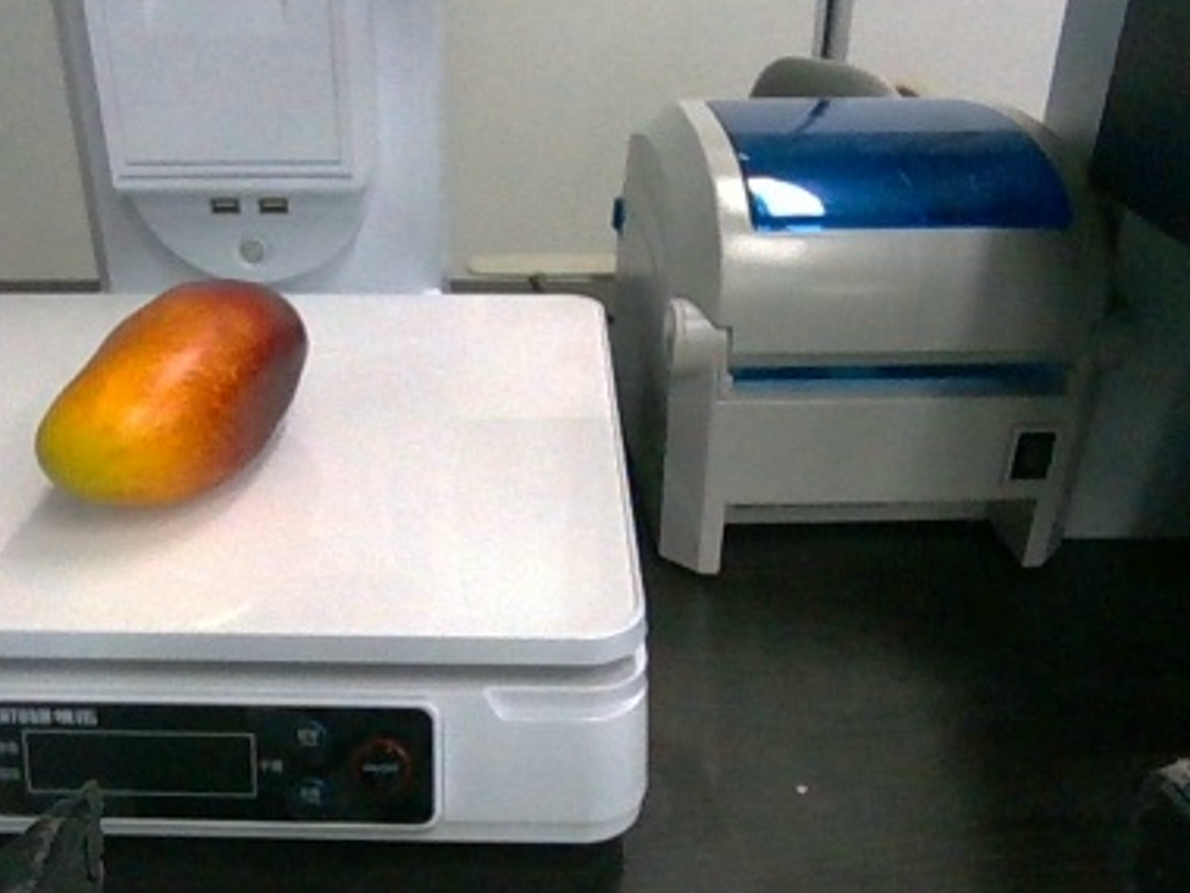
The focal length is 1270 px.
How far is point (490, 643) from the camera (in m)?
0.351
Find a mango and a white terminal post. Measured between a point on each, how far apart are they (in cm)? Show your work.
Mango: at (173, 390), depth: about 38.9 cm
White terminal post: at (217, 36), depth: about 57.0 cm
Gap across the image: about 18.5 cm
Depth gap = 57.0 - 38.9 = 18.1 cm
Total distance = sqrt(gap across the image^2 + depth gap^2) = sqrt(18.5^2 + 18.1^2) = 25.9 cm
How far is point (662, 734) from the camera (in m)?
0.452
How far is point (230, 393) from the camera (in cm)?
40.2
